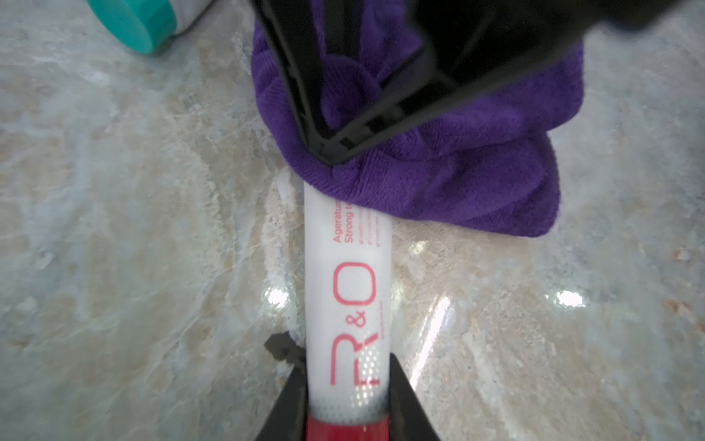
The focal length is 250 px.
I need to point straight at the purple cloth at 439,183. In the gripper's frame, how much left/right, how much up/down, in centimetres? 3.7 to the right / 5.5 up
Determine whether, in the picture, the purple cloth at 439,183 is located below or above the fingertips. above
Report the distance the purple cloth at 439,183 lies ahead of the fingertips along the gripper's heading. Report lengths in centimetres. 3.5
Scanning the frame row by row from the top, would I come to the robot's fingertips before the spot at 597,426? yes
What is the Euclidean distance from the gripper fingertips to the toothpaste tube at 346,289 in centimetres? 3.2
